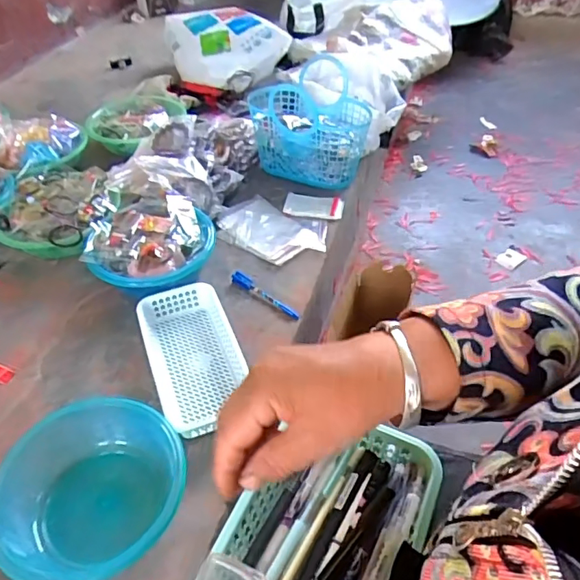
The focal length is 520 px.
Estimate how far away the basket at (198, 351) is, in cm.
81.1
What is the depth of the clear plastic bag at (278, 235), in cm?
105.1
